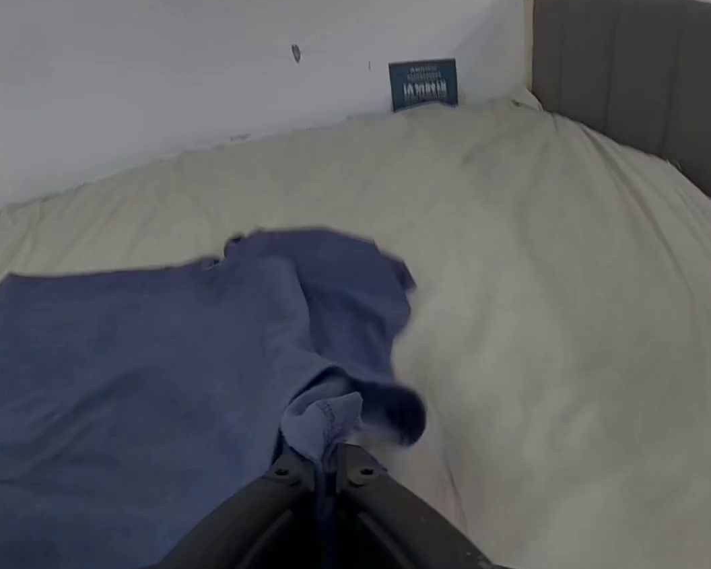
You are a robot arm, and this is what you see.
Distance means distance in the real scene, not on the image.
The estimated distance from point (559, 482) to point (163, 205) is 65.1 cm.
Of the pair point (163, 205) and point (421, 226), the one farther out is point (163, 205).
Point (623, 186) and point (478, 149) sit about 24.4 cm from each other.
Comparing point (623, 186) and point (478, 149), the more distant object is point (478, 149).
From the look of it, point (578, 553) is 16.8 cm from the camera.
